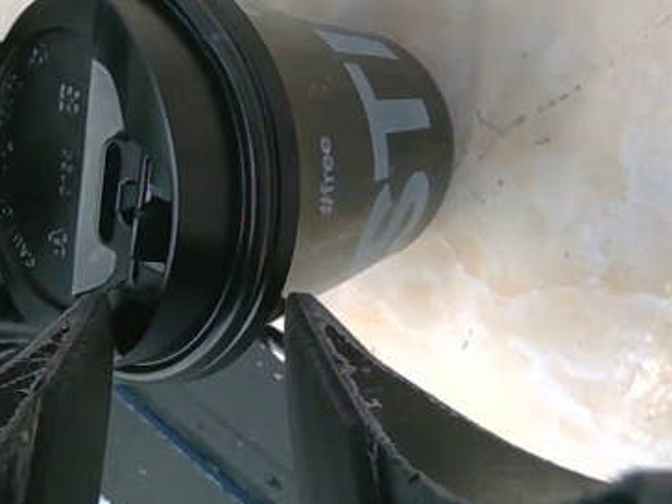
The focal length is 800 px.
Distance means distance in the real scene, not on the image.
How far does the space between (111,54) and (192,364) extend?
62mm

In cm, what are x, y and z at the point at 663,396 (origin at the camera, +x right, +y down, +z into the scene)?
(7.7, 3.4, 20.7)

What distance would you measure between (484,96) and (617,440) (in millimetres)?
94

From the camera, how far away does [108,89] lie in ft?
0.485

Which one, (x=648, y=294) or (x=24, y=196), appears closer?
(x=24, y=196)

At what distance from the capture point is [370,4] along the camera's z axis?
233 mm

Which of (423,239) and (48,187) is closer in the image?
(48,187)

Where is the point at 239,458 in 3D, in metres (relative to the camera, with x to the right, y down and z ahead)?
(-0.037, 0.076, 0.299)

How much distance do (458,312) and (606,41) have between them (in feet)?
0.271

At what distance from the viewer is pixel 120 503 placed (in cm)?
34.3

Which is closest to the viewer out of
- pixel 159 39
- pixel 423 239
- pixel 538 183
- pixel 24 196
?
pixel 159 39

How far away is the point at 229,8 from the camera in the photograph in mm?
150

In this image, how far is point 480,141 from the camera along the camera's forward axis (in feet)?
0.725

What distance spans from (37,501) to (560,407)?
0.169 metres

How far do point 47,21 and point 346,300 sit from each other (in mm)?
135

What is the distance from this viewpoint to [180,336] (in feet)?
0.492

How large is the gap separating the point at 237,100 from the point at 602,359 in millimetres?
123

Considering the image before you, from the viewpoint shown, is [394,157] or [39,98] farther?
[394,157]

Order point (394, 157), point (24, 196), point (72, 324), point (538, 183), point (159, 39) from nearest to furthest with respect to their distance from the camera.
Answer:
point (72, 324) < point (159, 39) < point (24, 196) < point (394, 157) < point (538, 183)

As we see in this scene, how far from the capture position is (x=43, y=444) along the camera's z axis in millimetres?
82

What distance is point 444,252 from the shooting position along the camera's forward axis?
0.235 m

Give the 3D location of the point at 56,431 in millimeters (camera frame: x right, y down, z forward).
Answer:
(-31, 20, 87)

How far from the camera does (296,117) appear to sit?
155 mm
